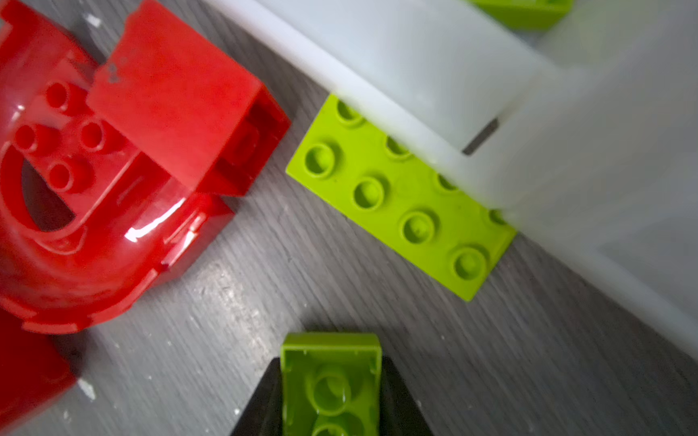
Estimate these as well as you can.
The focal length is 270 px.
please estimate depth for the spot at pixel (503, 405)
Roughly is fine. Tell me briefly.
99 millimetres or so.
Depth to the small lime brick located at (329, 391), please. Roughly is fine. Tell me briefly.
Approximately 83 millimetres.
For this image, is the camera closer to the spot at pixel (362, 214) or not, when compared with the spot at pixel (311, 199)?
yes
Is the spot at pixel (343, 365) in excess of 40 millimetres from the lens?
yes
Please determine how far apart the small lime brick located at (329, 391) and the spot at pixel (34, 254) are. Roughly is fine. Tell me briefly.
That's roughly 113 millimetres.
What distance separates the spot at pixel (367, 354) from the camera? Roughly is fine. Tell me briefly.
The spot at pixel (367, 354) sits about 85 millimetres away.
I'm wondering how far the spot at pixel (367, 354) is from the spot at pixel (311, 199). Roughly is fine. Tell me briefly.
Approximately 51 millimetres.
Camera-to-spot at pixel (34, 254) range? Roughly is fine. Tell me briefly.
89 millimetres or so.
